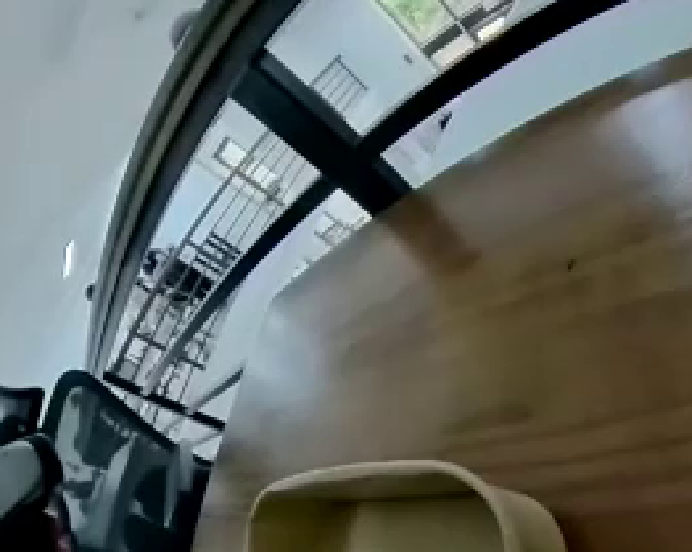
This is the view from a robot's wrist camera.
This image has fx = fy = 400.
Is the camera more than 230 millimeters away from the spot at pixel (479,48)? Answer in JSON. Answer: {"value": true}
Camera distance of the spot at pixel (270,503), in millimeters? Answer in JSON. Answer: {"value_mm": 183}
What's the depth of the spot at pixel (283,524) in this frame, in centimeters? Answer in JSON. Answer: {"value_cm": 18.2}
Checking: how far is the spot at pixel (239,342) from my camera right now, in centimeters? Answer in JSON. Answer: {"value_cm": 498.9}
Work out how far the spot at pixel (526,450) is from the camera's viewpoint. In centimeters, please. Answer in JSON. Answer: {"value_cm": 15.5}
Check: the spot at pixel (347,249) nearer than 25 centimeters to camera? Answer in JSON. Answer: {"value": false}
